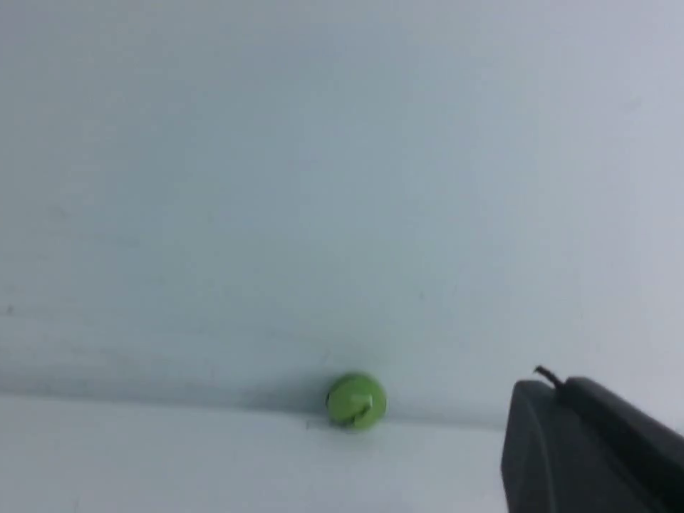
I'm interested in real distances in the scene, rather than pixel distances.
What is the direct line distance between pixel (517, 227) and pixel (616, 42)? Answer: 215 millimetres.
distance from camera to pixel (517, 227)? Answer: 757 millimetres.
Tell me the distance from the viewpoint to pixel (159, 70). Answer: 653 millimetres.
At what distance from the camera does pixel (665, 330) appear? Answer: 832 millimetres.
